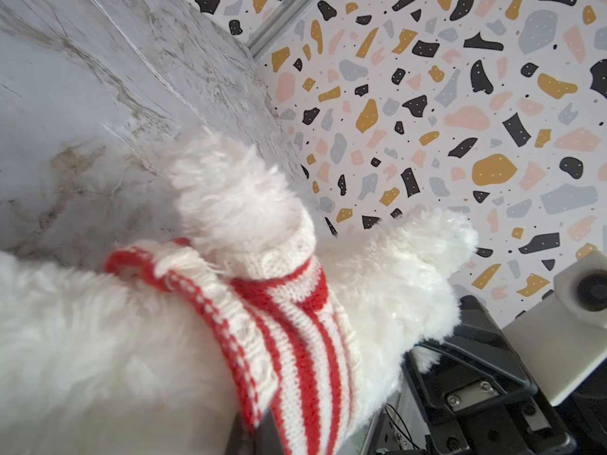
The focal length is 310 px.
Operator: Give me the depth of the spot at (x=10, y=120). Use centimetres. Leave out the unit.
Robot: 19.1
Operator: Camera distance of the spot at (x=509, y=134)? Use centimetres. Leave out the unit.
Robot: 64.8
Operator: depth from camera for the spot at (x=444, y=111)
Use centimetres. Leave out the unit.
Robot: 67.4
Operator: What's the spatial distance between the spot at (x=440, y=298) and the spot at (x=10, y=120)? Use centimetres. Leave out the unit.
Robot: 29.2
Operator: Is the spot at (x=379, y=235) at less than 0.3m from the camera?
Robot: Yes.
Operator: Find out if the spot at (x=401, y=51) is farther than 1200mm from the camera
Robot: No.
